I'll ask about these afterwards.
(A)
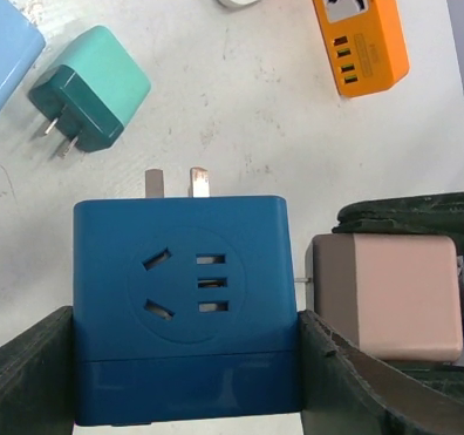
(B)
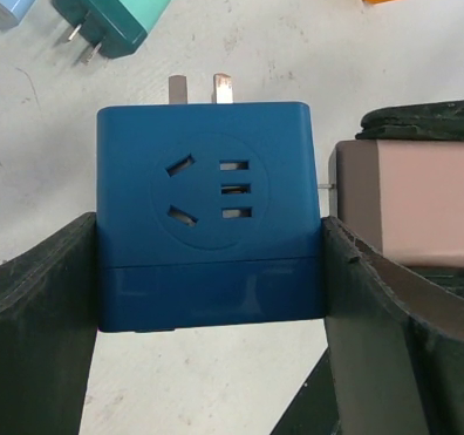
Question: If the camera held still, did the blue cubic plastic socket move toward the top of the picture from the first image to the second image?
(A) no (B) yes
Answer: B

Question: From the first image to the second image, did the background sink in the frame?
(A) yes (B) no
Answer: B

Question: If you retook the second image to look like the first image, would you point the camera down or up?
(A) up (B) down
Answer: A

